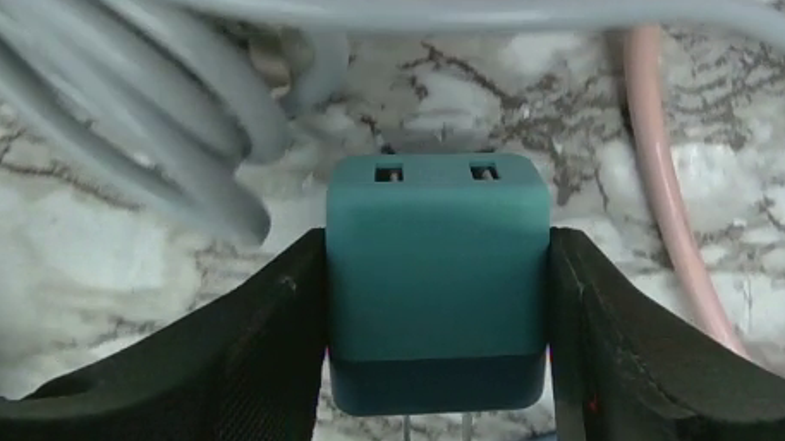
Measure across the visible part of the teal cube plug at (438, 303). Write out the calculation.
Real span ≈ 4.8 cm
Opposite edges: (438, 155), (438, 412)
Span in pixels = 412 - 155 = 257 px
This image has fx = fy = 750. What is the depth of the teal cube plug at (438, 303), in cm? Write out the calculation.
Distance = focal length * real span / span in pixels = 750 * 4.8 / 257 = 14.0 cm
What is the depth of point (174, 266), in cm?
17.4
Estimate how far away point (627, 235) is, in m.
0.178
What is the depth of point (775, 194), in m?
0.177
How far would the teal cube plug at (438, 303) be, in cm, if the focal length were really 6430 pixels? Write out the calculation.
Distance = focal length * real span / span in pixels = 6430 * 4.8 / 257 = 120.1 cm
